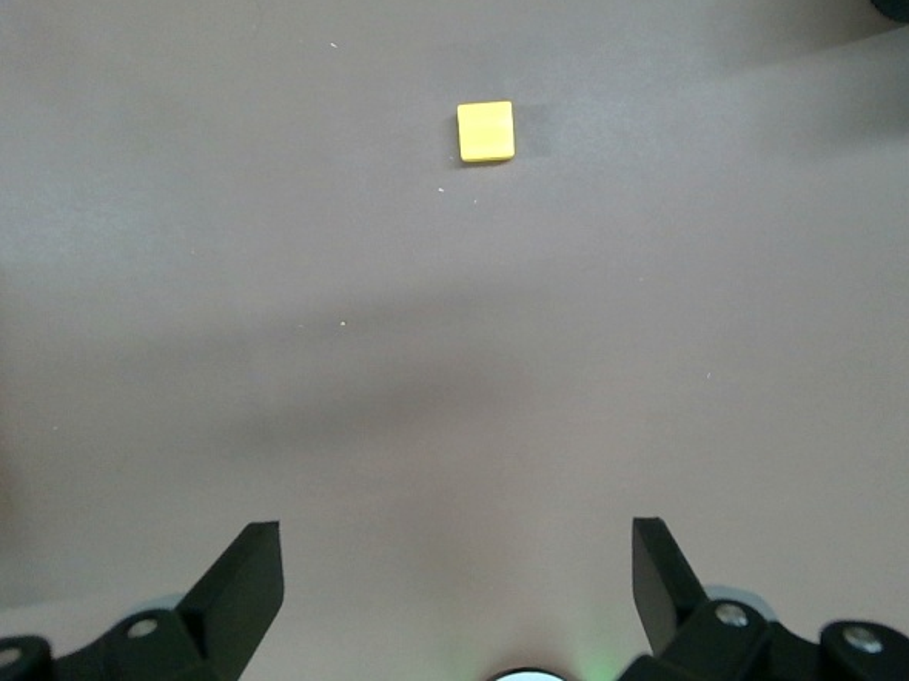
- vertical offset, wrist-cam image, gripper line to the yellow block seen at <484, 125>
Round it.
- 19 cm up
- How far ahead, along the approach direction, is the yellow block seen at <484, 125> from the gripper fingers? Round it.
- Around 40 cm
